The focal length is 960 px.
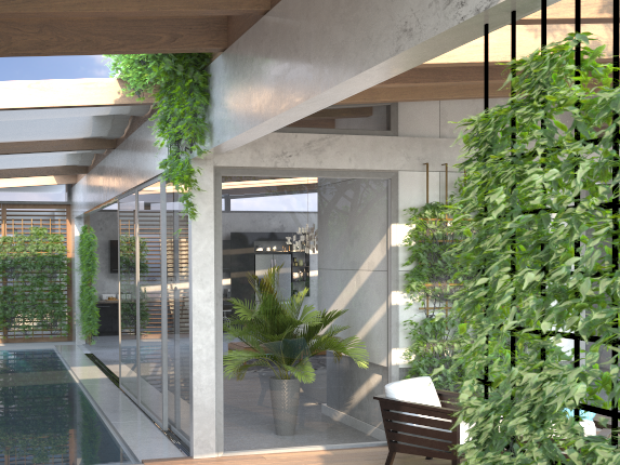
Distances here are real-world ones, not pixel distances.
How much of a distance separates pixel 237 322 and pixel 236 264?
0.54 metres

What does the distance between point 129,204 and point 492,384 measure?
9.51m

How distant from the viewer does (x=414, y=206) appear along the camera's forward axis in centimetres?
936

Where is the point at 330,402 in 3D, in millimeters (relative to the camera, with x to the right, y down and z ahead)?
(196, 1620, 9057)

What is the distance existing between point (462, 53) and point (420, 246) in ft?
8.62

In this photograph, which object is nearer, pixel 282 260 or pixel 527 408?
pixel 527 408

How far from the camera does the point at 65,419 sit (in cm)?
1124

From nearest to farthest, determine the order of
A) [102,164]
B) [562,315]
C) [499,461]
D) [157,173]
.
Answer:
[562,315] < [499,461] < [157,173] < [102,164]

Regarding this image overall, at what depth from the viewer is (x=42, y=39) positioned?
274 inches

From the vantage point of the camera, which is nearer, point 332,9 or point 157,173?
point 332,9

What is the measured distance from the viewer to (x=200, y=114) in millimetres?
8030

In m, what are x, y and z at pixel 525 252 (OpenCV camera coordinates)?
(0.77, 0.07, 3.47)

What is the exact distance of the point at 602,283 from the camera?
2.93 metres

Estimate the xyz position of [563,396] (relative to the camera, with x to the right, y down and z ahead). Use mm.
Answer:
(800, 519, 3038)

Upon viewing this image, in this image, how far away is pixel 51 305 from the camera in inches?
830

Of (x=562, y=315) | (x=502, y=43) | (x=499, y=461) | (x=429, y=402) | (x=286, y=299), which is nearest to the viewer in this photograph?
(x=562, y=315)

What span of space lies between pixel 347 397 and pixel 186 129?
3.06 metres

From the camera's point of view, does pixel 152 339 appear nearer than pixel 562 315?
No

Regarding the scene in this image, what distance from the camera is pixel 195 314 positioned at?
8610 mm

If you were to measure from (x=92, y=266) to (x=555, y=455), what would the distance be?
55.1 ft

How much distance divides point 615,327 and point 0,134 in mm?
10624

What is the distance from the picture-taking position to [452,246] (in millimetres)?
3856

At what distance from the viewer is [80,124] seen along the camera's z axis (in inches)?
485
